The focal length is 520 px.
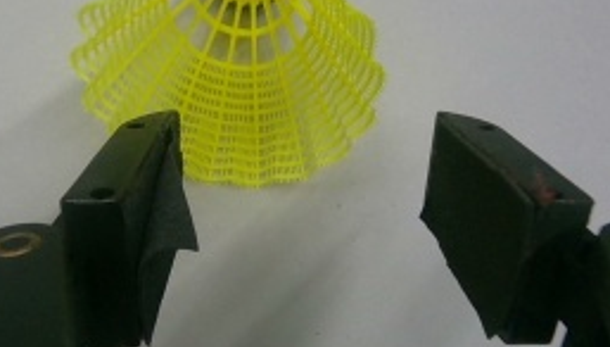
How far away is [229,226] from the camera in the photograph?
129 mm

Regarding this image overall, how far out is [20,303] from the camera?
5.9 centimetres

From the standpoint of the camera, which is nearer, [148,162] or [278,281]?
[148,162]

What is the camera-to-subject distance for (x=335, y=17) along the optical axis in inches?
4.71

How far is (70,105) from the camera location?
5.27 inches

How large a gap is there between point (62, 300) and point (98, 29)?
0.062m

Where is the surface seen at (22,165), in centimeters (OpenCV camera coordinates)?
(-7.0, -0.2, 12.4)

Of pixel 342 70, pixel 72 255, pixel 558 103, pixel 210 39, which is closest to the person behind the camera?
pixel 72 255

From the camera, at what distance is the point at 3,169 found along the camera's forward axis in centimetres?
12.3

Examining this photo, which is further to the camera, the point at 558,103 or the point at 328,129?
the point at 558,103

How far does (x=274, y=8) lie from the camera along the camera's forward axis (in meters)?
0.146

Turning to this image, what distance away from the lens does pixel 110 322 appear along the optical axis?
0.249ft

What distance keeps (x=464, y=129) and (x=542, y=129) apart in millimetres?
79

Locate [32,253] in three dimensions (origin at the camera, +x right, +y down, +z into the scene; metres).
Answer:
(-0.037, 0.011, 0.068)

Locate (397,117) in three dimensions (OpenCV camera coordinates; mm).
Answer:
(27, -16, 154)

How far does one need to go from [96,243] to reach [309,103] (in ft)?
0.242

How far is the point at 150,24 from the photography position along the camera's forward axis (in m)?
0.125

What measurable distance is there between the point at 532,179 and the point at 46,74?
0.400 ft

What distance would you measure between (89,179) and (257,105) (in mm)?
68

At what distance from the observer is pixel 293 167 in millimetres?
132

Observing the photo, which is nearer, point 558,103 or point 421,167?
point 421,167

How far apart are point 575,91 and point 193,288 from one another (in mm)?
137

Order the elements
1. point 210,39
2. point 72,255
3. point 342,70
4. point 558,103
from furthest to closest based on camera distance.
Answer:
point 558,103, point 210,39, point 342,70, point 72,255
